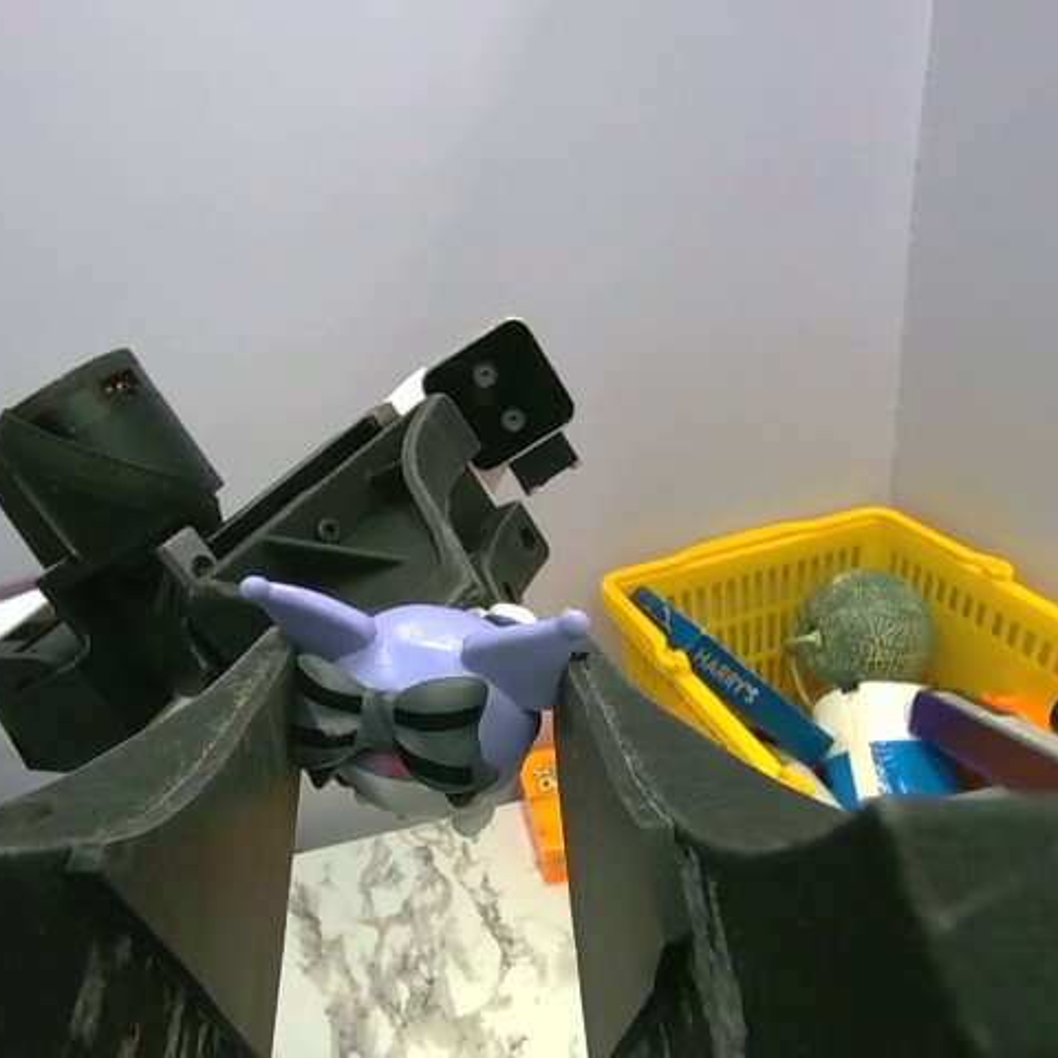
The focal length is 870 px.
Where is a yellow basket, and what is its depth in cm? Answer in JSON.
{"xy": [1015, 649], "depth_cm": 72.1}
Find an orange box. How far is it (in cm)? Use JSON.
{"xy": [538, 821], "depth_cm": 81.2}
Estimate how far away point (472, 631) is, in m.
0.140
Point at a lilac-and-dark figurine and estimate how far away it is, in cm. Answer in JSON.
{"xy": [422, 704], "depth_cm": 12.9}
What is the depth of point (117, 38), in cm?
58.7
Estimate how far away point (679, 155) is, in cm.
69.5
